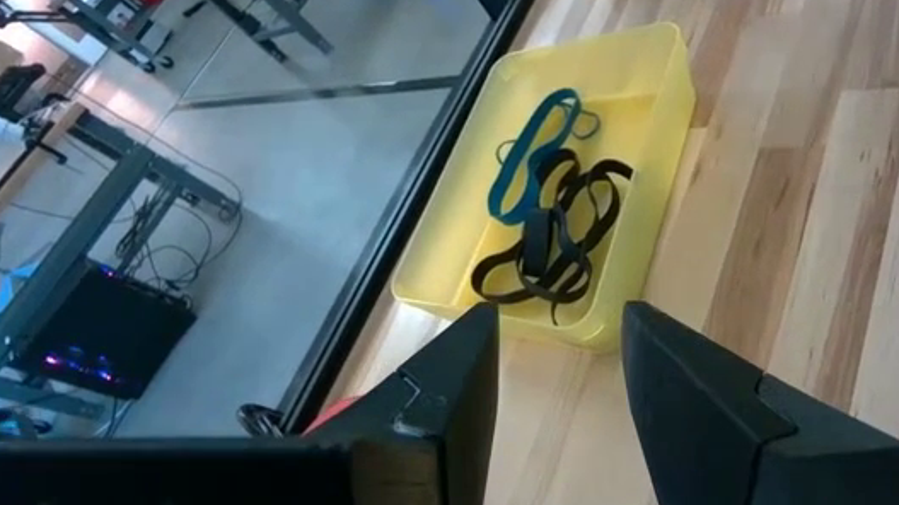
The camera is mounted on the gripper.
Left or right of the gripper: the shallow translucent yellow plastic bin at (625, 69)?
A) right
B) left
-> A)
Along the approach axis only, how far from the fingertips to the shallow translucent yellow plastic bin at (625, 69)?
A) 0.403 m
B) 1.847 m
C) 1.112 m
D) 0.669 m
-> A)
